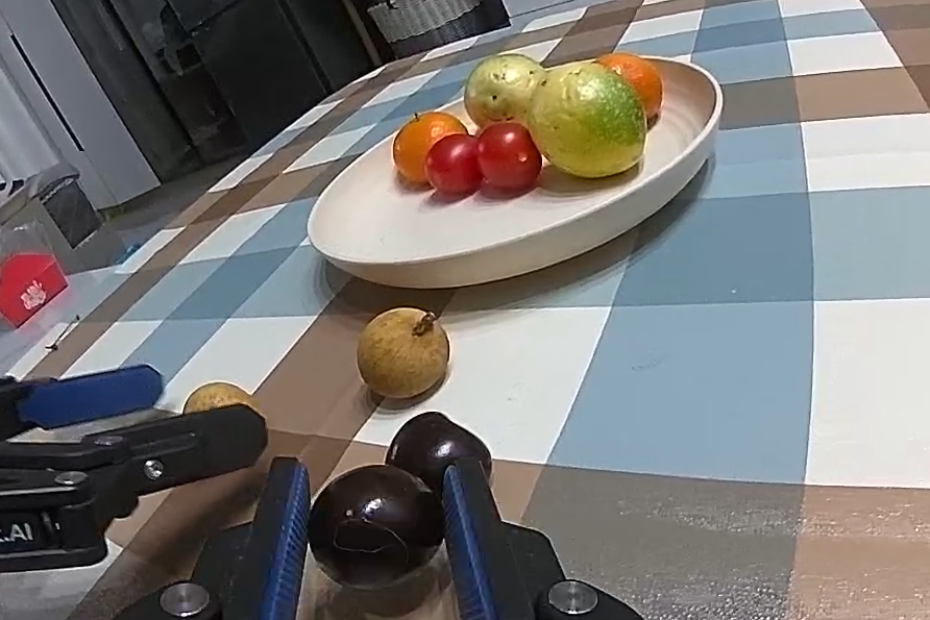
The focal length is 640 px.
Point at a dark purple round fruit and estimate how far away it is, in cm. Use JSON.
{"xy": [374, 525], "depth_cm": 12.2}
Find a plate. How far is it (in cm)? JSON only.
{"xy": [381, 229], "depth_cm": 31.5}
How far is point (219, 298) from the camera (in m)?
0.354
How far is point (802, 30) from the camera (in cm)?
31.2
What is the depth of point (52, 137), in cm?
320.3
